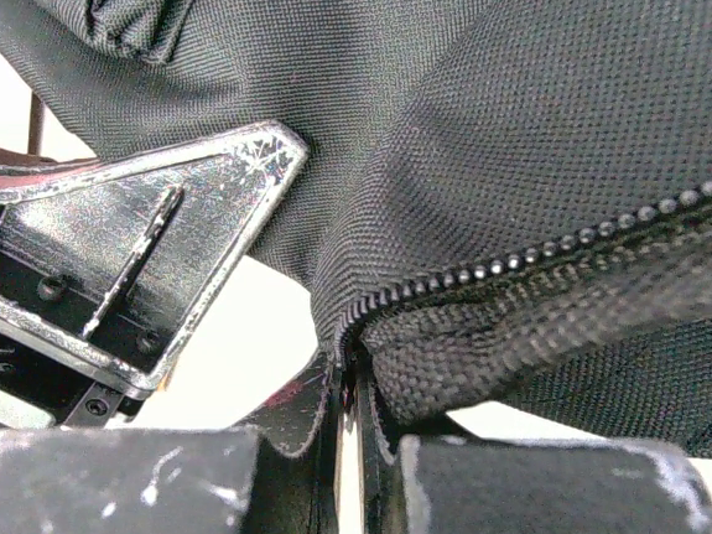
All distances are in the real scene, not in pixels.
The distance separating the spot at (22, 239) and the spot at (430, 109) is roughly 11.4 centimeters.
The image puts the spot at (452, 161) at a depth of 9.7 centimeters.
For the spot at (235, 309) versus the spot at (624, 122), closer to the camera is the spot at (624, 122).
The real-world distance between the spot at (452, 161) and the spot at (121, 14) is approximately 8.9 centimeters.
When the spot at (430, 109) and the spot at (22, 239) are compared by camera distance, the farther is the spot at (22, 239).
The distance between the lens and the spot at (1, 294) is 12.7 centimeters.
